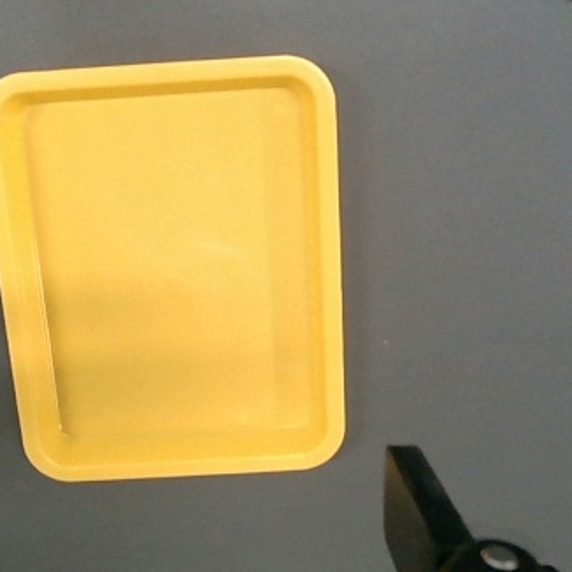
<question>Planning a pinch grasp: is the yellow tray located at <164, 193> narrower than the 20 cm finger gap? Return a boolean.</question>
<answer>False</answer>
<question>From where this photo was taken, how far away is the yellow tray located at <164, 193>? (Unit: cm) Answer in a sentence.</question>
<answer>The distance from the camera to the yellow tray located at <164, 193> is 54.2 cm.</answer>
